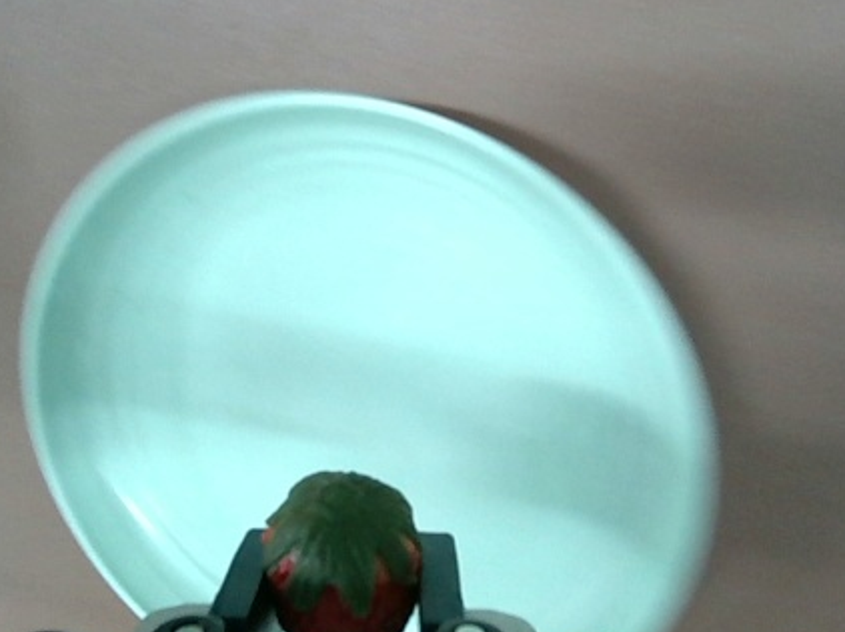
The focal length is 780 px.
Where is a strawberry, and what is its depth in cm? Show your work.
Pixel: (343, 567)
Opposite edges: (265, 565), (421, 565)
Size in the image = 421 - 265 = 156 px
True size ≈ 2.8 cm
Depth = focal length · true size / size in the image = 780 · 2.8 / 156 = 14.0 cm
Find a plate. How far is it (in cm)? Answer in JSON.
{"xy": [211, 325], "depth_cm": 23.9}
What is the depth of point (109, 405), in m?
0.248
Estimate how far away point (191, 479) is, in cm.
25.9
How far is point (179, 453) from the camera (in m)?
0.256
